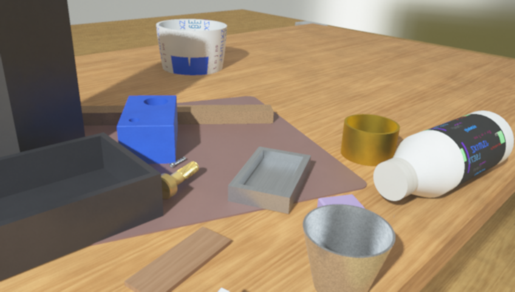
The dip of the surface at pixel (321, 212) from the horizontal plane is 77°.
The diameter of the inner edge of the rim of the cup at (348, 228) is 0.048 m.
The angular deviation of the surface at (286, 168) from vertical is 90°.
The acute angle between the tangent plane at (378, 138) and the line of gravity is 0°.
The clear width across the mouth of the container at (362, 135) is 0.047 m.
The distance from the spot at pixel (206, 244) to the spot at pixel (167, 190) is 0.066 m.
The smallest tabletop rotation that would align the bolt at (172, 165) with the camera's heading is 31°.
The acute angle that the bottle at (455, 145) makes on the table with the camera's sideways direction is 39°.
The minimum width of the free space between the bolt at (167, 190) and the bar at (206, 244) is 0.043 m.
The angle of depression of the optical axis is 25°.
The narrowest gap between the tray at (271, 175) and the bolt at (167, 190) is 0.036 m.
